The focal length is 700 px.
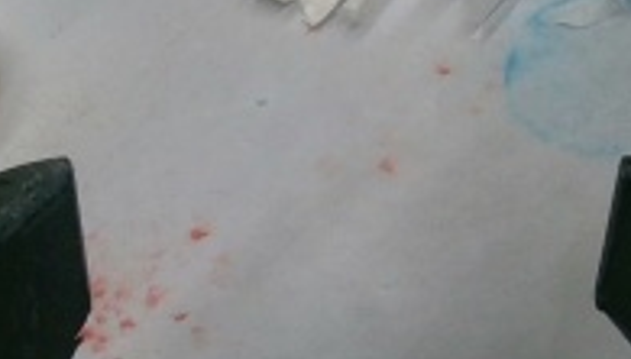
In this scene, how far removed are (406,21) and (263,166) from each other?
53 mm

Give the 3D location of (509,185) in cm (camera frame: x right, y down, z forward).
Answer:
(4.0, 0.2, 14.5)

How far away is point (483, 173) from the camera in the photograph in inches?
5.84

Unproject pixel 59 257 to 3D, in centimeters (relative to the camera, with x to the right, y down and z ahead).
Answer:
(-3.5, 1.1, 9.6)

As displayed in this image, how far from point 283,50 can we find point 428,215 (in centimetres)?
6.9

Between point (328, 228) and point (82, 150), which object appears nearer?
point (328, 228)

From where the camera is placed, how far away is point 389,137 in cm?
16.2

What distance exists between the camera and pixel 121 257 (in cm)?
16.4

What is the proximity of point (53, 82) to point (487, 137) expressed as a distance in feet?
0.433

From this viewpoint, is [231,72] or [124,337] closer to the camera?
[124,337]

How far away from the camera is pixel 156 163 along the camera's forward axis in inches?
7.07

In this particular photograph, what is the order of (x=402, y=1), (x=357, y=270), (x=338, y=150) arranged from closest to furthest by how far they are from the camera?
(x=357, y=270) < (x=338, y=150) < (x=402, y=1)

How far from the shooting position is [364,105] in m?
0.170

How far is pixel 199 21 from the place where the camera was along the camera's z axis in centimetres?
21.0

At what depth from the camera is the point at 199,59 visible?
19.9cm

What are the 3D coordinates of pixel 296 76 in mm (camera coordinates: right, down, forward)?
(-5, -26, 183)

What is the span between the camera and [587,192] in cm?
13.9

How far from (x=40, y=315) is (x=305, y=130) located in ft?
0.304

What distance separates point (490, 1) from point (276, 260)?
84 mm

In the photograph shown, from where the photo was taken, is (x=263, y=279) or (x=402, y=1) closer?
(x=263, y=279)

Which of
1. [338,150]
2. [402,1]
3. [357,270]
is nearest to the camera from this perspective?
[357,270]

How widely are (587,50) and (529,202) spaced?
42mm

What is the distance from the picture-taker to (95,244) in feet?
0.557
